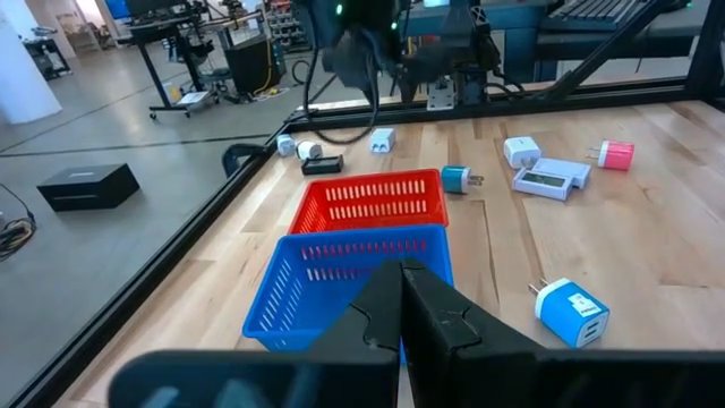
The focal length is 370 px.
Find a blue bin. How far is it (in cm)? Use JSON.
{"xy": [323, 264], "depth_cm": 35.6}
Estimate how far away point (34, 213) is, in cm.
245.0
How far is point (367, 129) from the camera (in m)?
0.70
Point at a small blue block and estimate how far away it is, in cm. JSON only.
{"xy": [570, 311], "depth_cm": 26.3}
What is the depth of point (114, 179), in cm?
237.0
